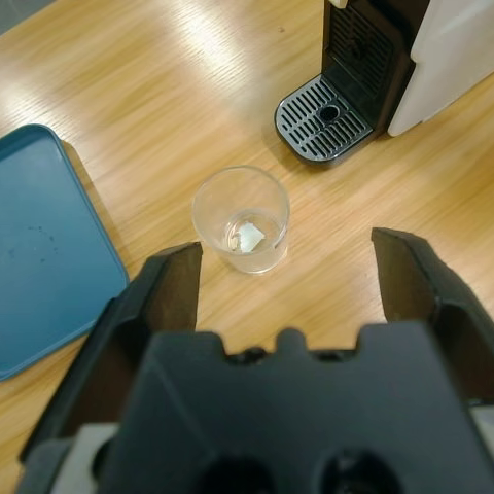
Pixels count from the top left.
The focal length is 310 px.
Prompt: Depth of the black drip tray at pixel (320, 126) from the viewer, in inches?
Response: Roughly 11.8 inches from the viewpoint.

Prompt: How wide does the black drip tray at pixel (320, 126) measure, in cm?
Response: About 7.1 centimeters across.

